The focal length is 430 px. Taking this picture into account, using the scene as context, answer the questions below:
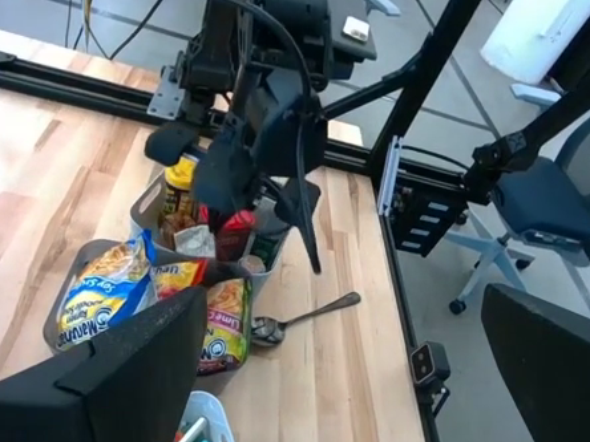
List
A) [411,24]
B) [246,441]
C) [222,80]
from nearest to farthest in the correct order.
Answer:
1. [246,441]
2. [222,80]
3. [411,24]

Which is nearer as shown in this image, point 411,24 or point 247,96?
point 247,96

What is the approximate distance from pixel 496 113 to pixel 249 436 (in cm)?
365.2

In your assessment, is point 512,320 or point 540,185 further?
point 540,185

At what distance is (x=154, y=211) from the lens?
54.8 centimetres

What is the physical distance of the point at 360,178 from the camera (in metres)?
0.869

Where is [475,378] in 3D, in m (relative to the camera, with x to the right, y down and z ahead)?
(0.711, 0.624, 1.662)

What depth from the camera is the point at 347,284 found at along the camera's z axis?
662 mm

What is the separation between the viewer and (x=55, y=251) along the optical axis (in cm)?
55.3

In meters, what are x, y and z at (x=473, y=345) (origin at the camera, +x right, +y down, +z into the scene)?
(0.750, 0.524, 1.770)

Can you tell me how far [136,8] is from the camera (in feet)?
9.337

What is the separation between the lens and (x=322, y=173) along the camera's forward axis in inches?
33.09

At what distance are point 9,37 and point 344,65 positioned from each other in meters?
0.787

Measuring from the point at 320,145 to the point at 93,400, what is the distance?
1.054ft

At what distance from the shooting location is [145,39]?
264.7 centimetres

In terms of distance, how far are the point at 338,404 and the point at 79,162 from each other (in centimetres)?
51.9

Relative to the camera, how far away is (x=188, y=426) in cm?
43.0

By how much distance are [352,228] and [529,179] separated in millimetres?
1353

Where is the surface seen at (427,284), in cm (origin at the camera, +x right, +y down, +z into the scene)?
(60.3, 29.1, 194.0)

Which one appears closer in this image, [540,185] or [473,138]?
[540,185]

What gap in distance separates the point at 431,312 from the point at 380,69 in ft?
6.141

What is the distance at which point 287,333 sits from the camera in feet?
1.870

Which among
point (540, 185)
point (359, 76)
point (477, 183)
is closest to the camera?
point (477, 183)
